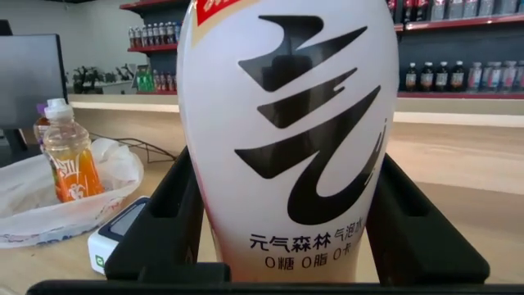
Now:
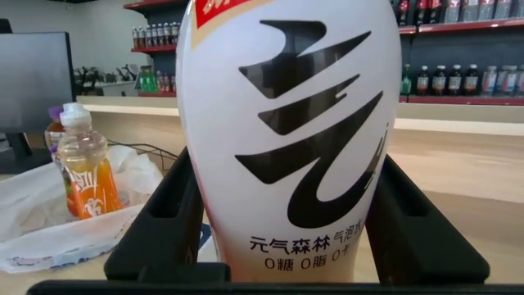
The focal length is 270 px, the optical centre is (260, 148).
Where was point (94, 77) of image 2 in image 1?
[94, 77]
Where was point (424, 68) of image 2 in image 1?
[412, 65]
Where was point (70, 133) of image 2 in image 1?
[53, 126]
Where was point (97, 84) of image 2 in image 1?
[96, 84]
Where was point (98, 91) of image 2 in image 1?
[98, 90]
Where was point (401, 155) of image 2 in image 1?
hidden
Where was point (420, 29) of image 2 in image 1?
[407, 27]
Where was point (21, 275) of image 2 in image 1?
[11, 250]
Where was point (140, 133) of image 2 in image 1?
[129, 129]
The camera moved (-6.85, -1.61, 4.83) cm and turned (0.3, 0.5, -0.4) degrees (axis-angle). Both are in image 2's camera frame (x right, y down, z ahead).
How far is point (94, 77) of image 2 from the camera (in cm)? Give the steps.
Match in image 1: (94, 77)
Lens distortion: small
With the camera's turn undone = (94, 77) rotated by (-0.3, -0.5, 0.4) degrees = (91, 77)
Disparity in x = 91 - 94 = -3 px, too small to triangulate
Estimated depth ≈ 324.6 cm
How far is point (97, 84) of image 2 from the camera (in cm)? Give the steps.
Match in image 1: (96, 84)
Lens distortion: small
With the camera's turn undone = (96, 84) rotated by (-0.3, -0.5, 0.4) degrees = (93, 84)
Disparity in x = 93 - 97 = -4 px, too small to triangulate
Estimated depth ≈ 323.6 cm
